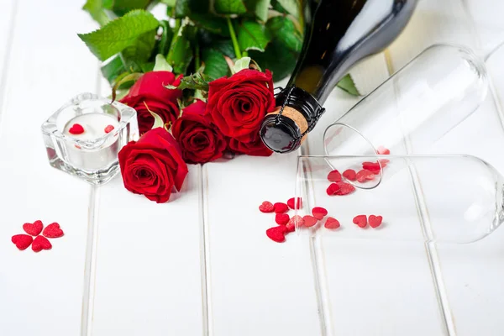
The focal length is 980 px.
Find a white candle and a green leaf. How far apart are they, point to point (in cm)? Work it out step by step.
White candle: pixel (92, 134), depth ≈ 74.9 cm
Green leaf: pixel (119, 34), depth ≈ 77.3 cm
Gap in the image plane ≈ 8.2 cm
Depth gap = 77.3 - 74.9 = 2.4 cm
Total distance = √(gap in the image plane² + depth gap²) = √(8.2² + 2.4²) = 8.5 cm
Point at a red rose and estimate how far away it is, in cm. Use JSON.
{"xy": [153, 165], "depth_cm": 71.1}
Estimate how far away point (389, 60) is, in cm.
86.3
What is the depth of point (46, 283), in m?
0.700
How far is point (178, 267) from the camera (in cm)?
71.2
